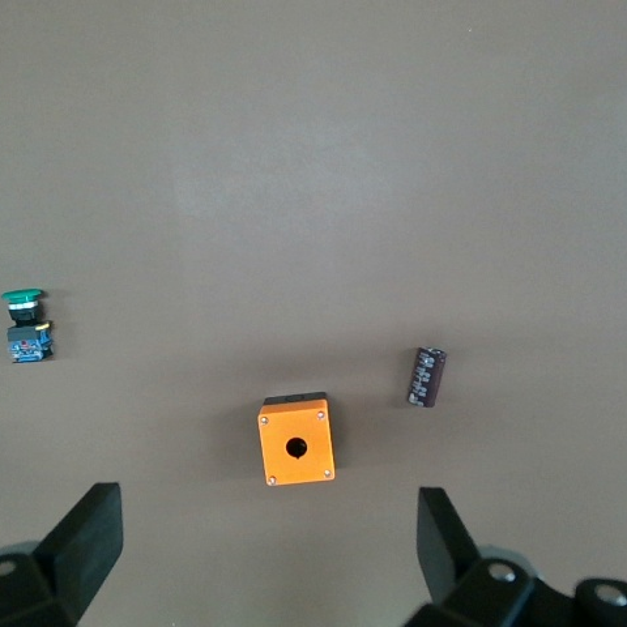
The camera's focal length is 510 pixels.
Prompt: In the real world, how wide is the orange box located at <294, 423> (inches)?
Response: ~2.8 inches.

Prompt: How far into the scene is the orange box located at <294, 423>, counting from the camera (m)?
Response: ~0.521 meters.

